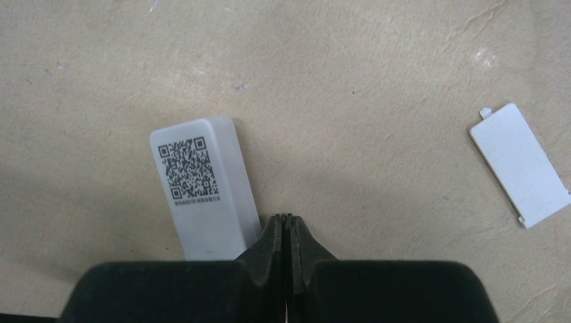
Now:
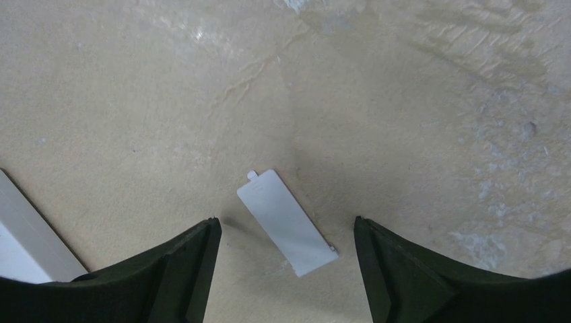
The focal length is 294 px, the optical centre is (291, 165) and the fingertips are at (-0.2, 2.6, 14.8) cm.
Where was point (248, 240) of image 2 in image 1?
[469, 191]
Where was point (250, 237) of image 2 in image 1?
[472, 187]
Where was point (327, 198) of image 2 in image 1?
[562, 135]
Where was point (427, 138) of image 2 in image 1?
out of view
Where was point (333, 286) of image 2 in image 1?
[559, 239]
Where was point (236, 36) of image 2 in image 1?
out of view
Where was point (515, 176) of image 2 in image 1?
out of view
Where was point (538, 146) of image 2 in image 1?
out of view
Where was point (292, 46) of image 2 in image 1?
out of view
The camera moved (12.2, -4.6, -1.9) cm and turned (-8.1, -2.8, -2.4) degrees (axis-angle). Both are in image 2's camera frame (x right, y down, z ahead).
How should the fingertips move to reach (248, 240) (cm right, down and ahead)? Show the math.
In image 1: (469, 191)
Lens distortion: small
With the camera's turn undone = (469, 191) rotated by (8.1, 2.8, 2.4) degrees = (488, 157)
Shift in x = 488 − 248 = 240 px
Pixels from centre = 488 − 291 = 197 px
Depth = (focal length × move right − pixels from centre × move ahead) ÷ shift = (294 × 12.2 − 197 × (-1.9)) ÷ 240 = (3586.8 − (-374.3)) ÷ 240 = 3961.1 ÷ 240 = 16.5 cm
Right of the camera = (x − centre x) × depth ÷ focal length = (248 − 291) × 16.5 ÷ 294 = -2.4 cm
Down from the camera = (y − centre y) × depth ÷ focal length = (240 − 165) × 16.5 ÷ 294 = 4.2 cm
From the fingertips = (right, down, depth) − fingertips = (-2.4, 4.2, 16.5) − (-0.2, 2.6, 14.8) = (-2.2, 1.6, 1.7) cm
Would closing now pinch that exact spot? no
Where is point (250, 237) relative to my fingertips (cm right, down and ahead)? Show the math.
In image 1: (472, 187)
Lens distortion: small
With the camera's turn undone = (472, 187) rotated by (8.1, 2.8, 2.4) degrees = (492, 154)
Shift in x = 492 − 250 = 242 px
Pixels from centre = 492 − 291 = 201 px
Depth = (focal length × move right − pixels from centre × move ahead) ÷ shift = (294 × 12.2 − 201 × (-1.9)) ÷ 242 = (3586.8 − (-381.9)) ÷ 242 = 3968.7 ÷ 242 = 16.4 cm
Right of the camera = (x − centre x) × depth ÷ focal length = (250 − 291) × 16.4 ÷ 294 = -2.3 cm
Down from the camera = (y − centre y) × depth ÷ focal length = (237 − 165) × 16.4 ÷ 294 = 4.0 cm
From the fingertips = (right, down, depth) − fingertips = (-2.3, 4.0, 16.4) − (-0.2, 2.6, 14.8) = (-2.1, 1.4, 1.6) cm
Would closing now pinch that exact spot? no
